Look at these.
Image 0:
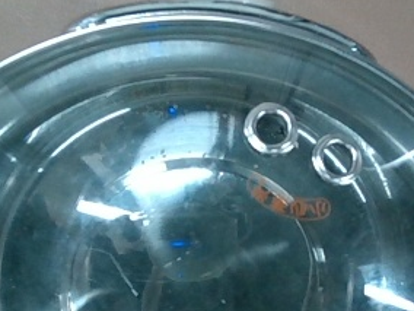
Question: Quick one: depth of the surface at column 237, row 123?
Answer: Roughly 18.5 centimetres.

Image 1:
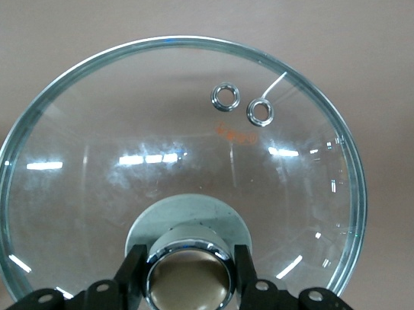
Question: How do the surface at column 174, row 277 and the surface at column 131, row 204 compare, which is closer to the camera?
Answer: The closer one is the surface at column 174, row 277.

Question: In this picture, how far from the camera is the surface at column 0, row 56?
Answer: The surface at column 0, row 56 sits about 37.0 centimetres away.

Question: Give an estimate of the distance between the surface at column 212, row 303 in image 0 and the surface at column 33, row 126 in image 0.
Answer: About 8.2 centimetres apart.

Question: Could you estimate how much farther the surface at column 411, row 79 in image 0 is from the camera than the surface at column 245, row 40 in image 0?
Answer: My estimate is 14.7 centimetres.

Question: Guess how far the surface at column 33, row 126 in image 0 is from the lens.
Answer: I'd say 18.0 centimetres.

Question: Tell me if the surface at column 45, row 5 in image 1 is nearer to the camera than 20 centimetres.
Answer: No.

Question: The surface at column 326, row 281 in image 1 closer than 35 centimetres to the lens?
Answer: Yes.

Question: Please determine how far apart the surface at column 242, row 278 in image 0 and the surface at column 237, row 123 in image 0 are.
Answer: They're about 5.3 centimetres apart.

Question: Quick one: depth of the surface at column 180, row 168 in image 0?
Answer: The depth is 18.8 centimetres.

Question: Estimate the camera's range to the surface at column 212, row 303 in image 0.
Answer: The camera is 19.2 centimetres from the surface at column 212, row 303 in image 0.

